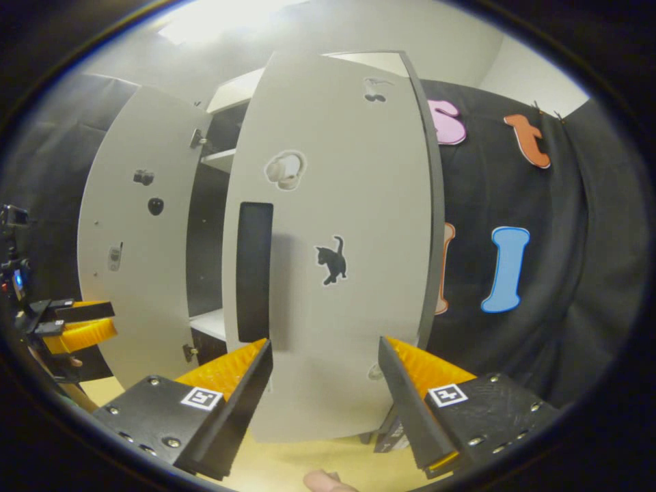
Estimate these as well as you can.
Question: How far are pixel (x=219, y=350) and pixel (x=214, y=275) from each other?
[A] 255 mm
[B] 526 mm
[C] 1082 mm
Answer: A

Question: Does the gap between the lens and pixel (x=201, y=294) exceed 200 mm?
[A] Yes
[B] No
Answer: A

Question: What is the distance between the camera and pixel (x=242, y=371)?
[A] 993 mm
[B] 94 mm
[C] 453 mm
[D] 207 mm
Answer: B

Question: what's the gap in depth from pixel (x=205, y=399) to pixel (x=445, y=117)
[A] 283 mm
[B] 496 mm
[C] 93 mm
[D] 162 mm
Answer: B

